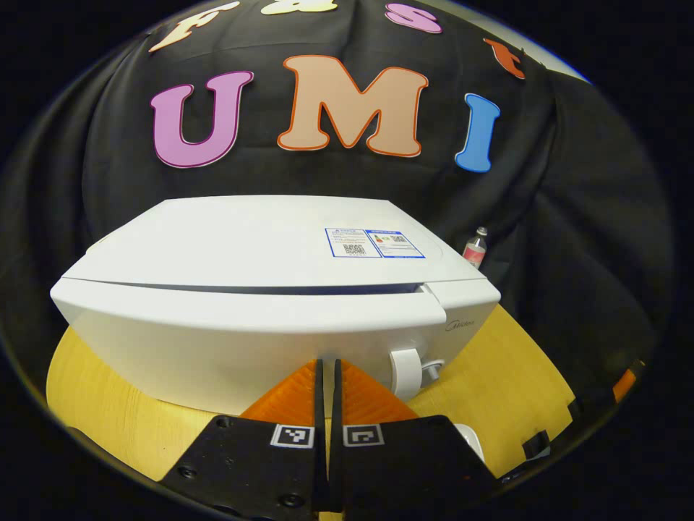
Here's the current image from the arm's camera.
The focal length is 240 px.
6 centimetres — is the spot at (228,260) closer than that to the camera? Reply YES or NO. NO
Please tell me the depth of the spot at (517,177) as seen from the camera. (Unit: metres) 0.538
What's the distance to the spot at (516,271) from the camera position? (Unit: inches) 28.5
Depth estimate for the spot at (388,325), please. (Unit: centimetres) 12.8
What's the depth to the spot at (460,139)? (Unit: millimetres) 471
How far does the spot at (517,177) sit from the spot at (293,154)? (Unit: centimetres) 66.8
